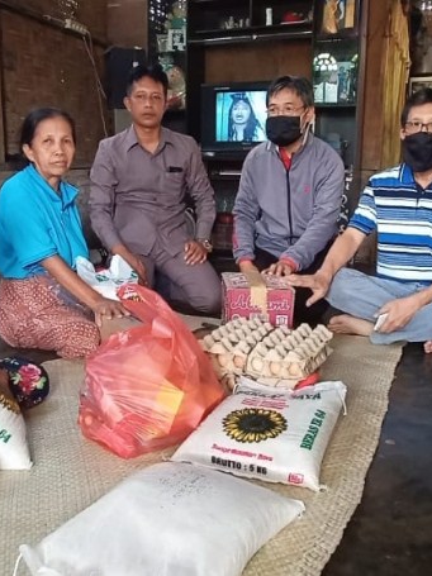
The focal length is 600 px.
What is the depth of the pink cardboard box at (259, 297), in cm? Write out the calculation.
Edge pixels: (222, 299), (295, 299)
True size ≈ 29.0 cm
Size in the image = 295 - 222 = 73 px
Distance from the camera = focal length · true size / size in the image = 600 · 29.0 / 73 = 238.4 cm
